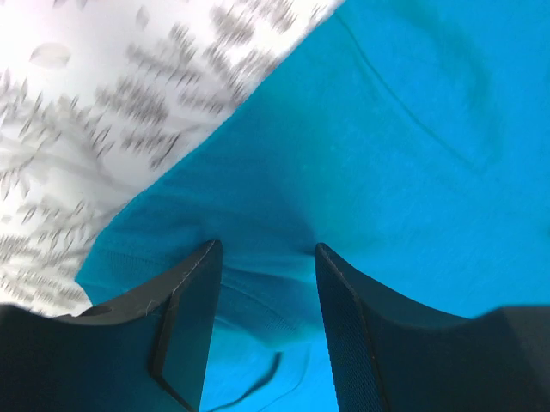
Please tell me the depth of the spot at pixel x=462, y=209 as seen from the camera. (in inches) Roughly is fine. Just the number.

6

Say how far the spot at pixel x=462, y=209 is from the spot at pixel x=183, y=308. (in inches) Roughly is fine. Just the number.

5

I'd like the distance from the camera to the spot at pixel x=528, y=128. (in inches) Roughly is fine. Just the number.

5

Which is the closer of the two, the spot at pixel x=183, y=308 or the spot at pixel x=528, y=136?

spot at pixel x=183, y=308

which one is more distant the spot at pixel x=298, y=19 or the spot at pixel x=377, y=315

spot at pixel x=298, y=19

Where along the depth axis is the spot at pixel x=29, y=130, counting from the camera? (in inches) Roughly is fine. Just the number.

5

